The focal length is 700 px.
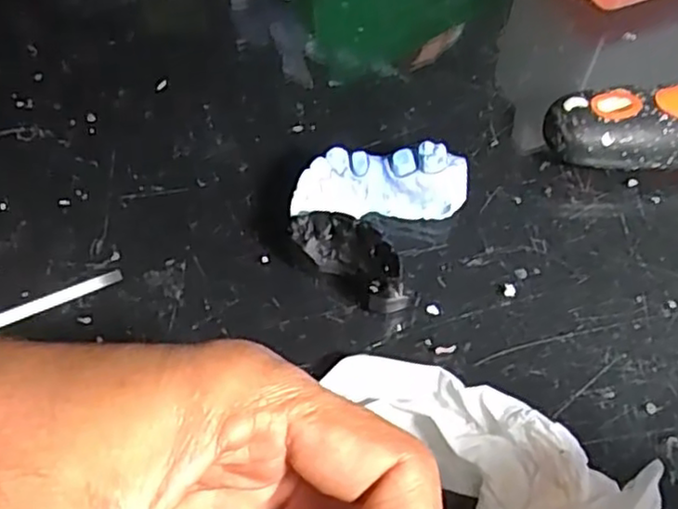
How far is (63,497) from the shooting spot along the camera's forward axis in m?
0.128

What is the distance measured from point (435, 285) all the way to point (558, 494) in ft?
0.263

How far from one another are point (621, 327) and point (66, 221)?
20.1cm

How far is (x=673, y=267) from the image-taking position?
9.71 inches

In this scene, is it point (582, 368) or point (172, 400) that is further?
point (582, 368)

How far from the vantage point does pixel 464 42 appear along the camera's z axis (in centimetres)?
46.9

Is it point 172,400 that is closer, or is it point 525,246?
point 172,400

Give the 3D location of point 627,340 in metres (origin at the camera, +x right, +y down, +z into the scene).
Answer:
(0.097, 0.029, 0.234)

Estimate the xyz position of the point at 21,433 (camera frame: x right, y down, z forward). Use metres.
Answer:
(-0.060, 0.034, 0.132)

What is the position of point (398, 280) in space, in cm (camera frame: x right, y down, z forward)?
(1.9, 0.8, 22.4)

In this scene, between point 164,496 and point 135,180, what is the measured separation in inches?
5.91

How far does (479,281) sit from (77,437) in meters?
0.150

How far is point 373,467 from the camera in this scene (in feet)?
0.489

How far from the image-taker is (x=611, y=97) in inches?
9.91

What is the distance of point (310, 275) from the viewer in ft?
0.798

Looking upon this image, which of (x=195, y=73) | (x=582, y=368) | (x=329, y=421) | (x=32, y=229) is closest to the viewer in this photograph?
(x=329, y=421)

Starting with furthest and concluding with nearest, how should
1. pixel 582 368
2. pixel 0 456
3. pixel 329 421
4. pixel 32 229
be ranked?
pixel 32 229
pixel 582 368
pixel 329 421
pixel 0 456

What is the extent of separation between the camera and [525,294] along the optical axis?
242 mm

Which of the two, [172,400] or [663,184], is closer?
[172,400]

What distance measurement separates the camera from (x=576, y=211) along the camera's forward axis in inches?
10.21

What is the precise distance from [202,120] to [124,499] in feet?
0.572

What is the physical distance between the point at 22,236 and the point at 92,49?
0.312 feet

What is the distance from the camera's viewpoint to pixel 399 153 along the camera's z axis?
246 mm
